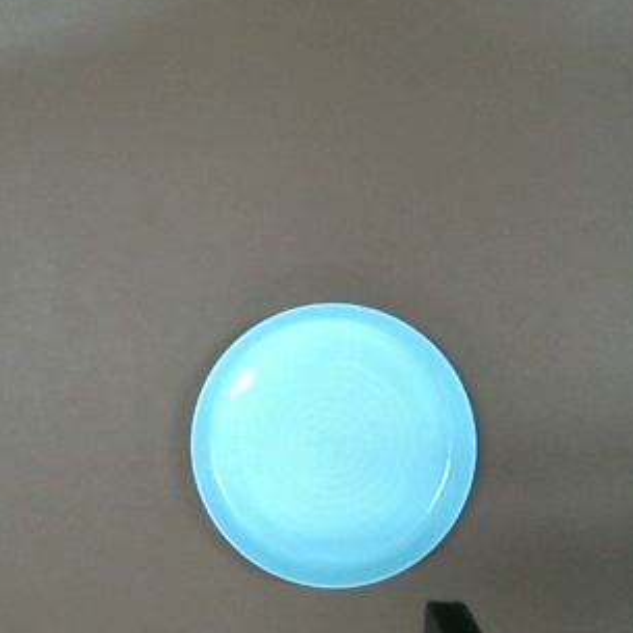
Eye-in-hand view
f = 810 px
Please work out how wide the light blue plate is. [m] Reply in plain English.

That'd be about 0.187 metres.

